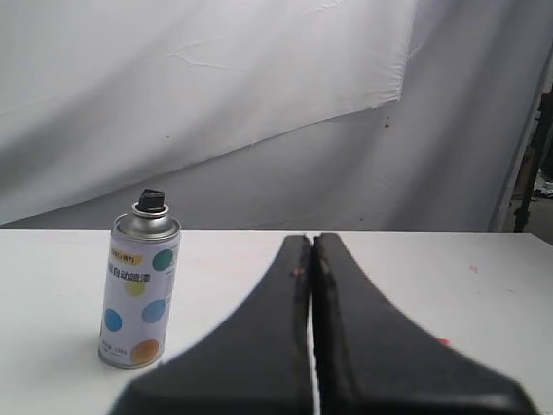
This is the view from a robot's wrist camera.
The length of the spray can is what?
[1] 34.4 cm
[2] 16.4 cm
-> 2
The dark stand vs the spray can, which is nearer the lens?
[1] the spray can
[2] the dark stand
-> 1
